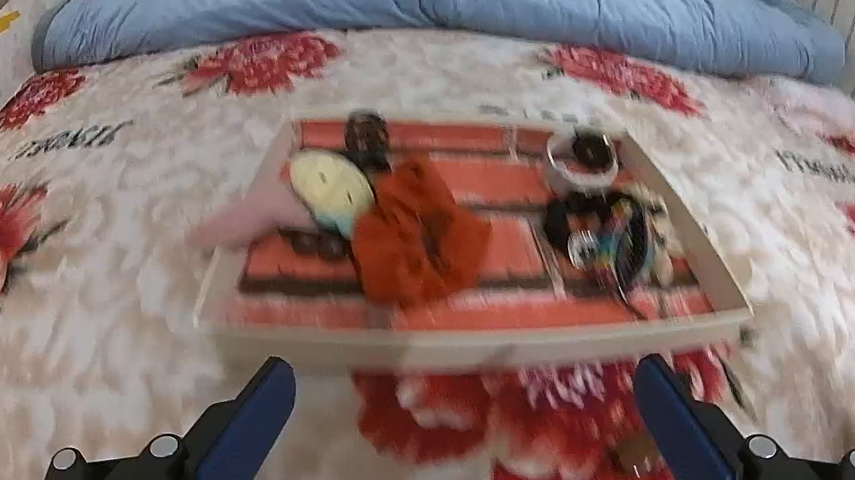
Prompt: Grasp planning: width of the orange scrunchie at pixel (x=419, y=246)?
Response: 2.9 inches

